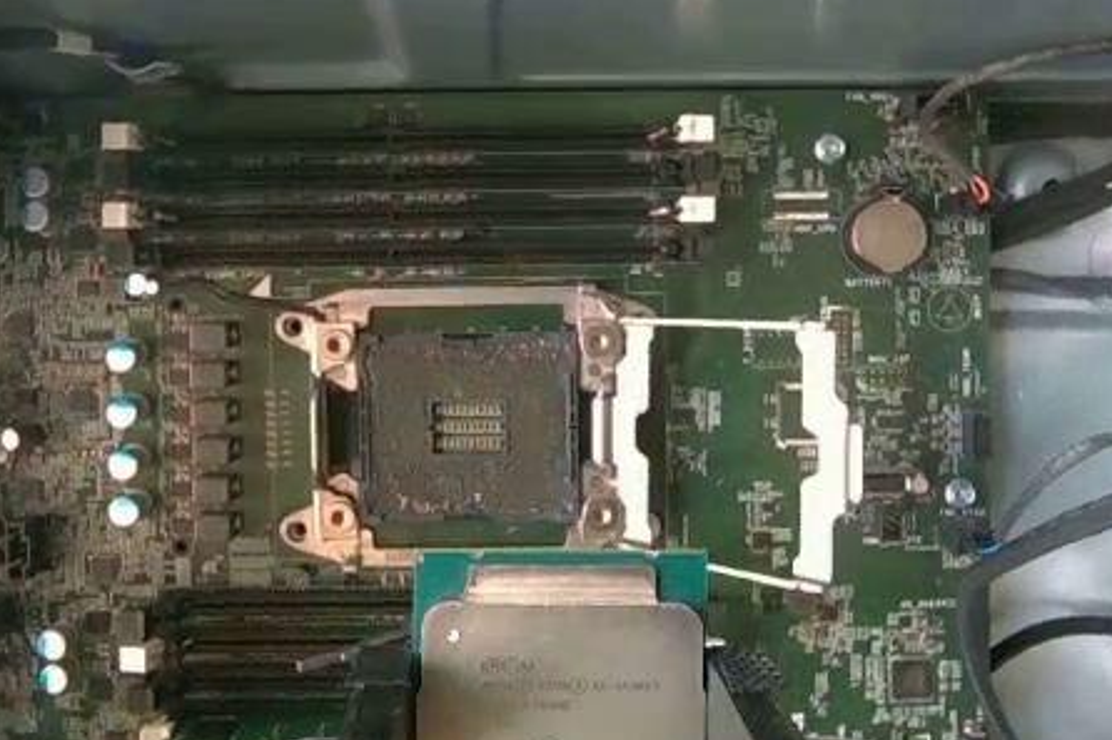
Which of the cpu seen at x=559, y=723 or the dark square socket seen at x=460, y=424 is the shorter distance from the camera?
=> the cpu
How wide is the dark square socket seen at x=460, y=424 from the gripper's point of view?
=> 58 mm
